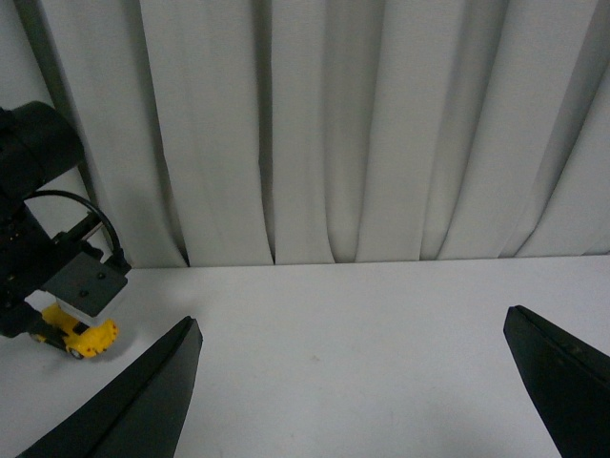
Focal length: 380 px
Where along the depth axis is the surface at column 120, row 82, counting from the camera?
roughly 41.4 centimeters
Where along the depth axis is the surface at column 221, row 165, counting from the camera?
roughly 46.1 centimeters
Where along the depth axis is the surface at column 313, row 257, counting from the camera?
roughly 56.4 centimeters
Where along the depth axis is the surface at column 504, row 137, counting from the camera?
roughly 45.7 centimeters
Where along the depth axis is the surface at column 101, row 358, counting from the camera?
roughly 42.4 centimeters
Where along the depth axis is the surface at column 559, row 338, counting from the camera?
roughly 8.2 centimeters
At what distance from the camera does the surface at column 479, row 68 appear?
roughly 43.7 centimeters
